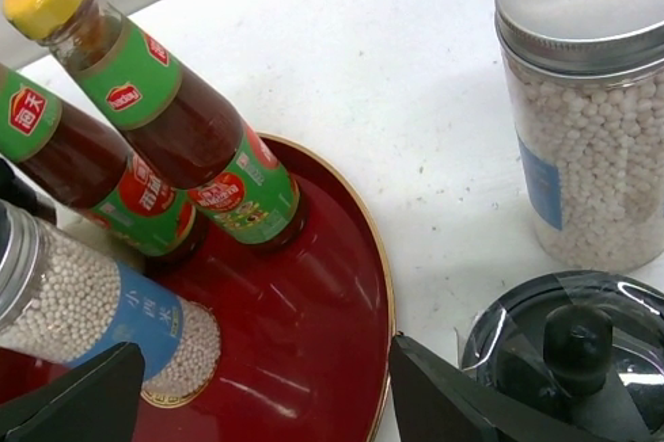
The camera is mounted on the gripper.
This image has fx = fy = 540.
Relative to my fingers, the shiny-lidded jar at (x=607, y=39) is on my right.
Relative to my fingers, the bead-filled jar at (x=10, y=281) is on my left.
Relative to my fingers, the yellow-capped sauce bottle at (x=178, y=122) is on my left.
Seen from the camera, the yellow-capped sauce bottle at (x=178, y=122) lies at a depth of 0.24m.
